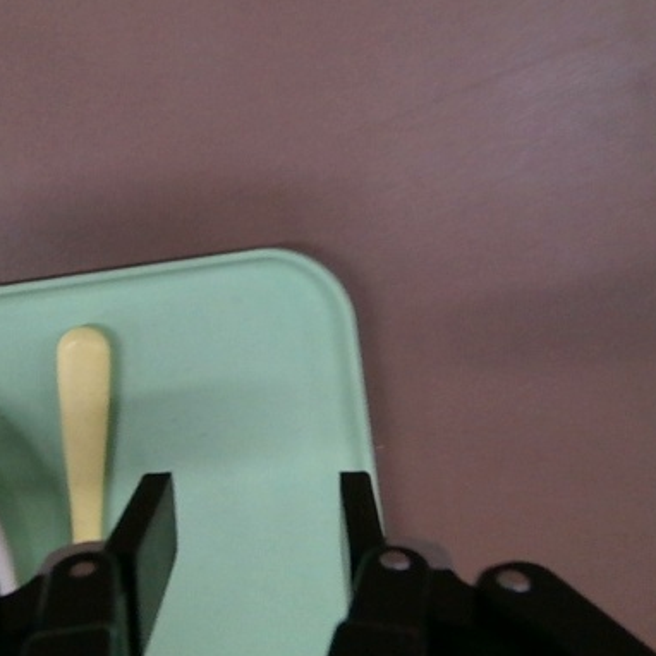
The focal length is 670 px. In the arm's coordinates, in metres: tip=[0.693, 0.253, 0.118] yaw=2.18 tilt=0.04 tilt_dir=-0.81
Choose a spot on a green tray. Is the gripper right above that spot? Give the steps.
Green tray: at (239, 388)
Spot straight below the gripper: (283, 370)
Gap right in the picture ≈ -0.019 m
Gap up in the picture ≈ -0.008 m
Picture right, in the arm's axes = (cos(yaw), sin(yaw)) = (cos(2.18), sin(2.18)) = (-0.572, 0.820)
Picture up, in the arm's axes = (-sin(yaw), cos(yaw)) = (-0.820, -0.572)
Move = gap right × picture right + gap up × picture up = -0.019 × (-0.572, 0.820) + (-0.008) × (-0.820, -0.572) = (0.017, -0.011) m
Target = tip + move = (0.693, 0.253) + (0.017, -0.011) = (0.710, 0.242) m
Length of the move = √(0.017² + (-0.011)²) = 0.02025 m
Lined up (within 0.02 m)? 0.02025 ≥ 0.02, so no
